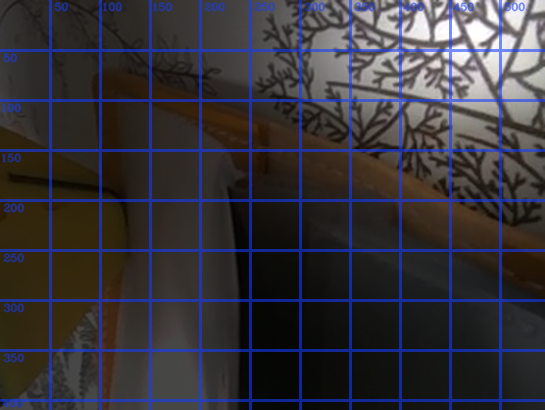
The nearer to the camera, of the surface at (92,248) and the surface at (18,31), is the surface at (92,248).
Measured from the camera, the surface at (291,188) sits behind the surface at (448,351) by 2.0 cm.
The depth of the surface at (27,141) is 14.2 cm.
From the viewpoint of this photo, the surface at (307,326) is 8.9 cm away.
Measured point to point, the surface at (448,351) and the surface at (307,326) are 2.3 cm apart.
